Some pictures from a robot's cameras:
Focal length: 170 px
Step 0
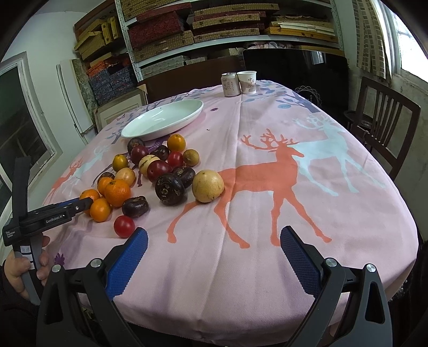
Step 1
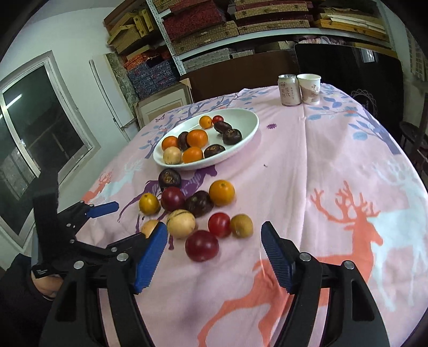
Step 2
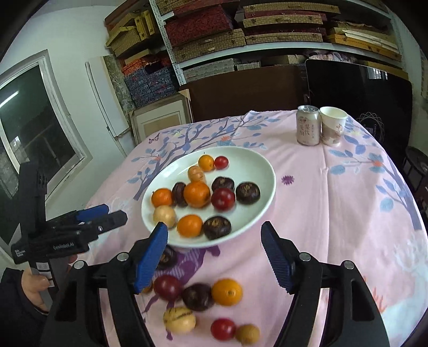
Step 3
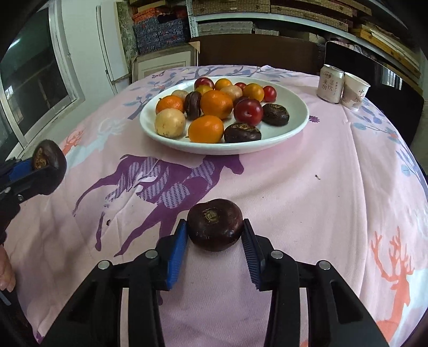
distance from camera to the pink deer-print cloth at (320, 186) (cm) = 15.2
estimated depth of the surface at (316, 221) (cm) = 13.0
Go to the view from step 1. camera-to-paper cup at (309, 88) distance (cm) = 34.5
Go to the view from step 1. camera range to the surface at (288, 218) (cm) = 18.7
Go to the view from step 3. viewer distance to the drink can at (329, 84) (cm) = 26.2
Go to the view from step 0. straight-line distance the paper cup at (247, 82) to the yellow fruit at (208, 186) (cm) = 49.0
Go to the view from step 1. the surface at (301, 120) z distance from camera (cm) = 33.7
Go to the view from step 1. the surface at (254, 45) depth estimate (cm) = 94.0
